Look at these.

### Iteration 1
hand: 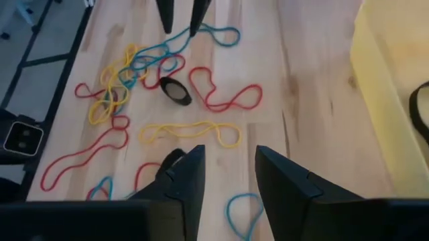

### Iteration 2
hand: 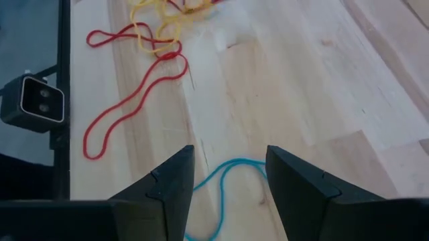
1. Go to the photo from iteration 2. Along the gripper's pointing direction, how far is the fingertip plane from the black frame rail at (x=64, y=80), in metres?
0.18
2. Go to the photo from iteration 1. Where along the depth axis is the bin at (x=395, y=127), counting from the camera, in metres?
0.19
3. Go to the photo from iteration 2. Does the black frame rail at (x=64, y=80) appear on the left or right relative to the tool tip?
left
